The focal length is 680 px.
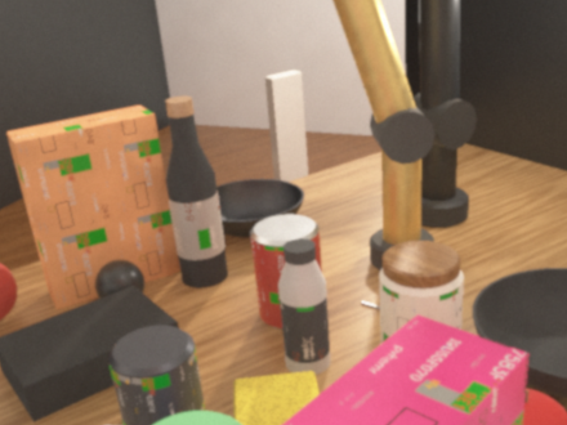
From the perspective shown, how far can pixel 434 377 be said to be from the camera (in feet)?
1.02

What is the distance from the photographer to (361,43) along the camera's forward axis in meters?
0.74

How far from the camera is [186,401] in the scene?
0.51 metres

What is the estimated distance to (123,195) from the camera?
818 mm

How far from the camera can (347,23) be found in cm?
73.4

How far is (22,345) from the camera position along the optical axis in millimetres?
679

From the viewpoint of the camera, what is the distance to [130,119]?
2.605 feet

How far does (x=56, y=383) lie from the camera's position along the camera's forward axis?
2.078 ft

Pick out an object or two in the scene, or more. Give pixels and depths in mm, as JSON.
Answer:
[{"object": "bottle", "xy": [304, 309], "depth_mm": 635}, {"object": "box", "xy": [96, 198], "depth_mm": 803}]

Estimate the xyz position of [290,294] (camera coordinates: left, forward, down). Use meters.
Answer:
(-0.006, 0.632, 0.076)
